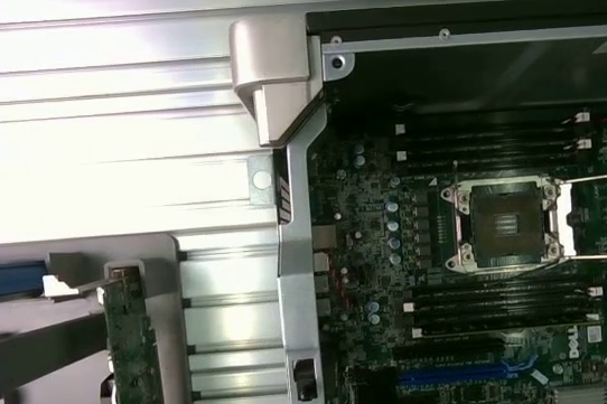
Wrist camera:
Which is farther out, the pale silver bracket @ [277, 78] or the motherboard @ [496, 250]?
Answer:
The motherboard
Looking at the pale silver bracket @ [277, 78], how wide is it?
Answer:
4.2 cm
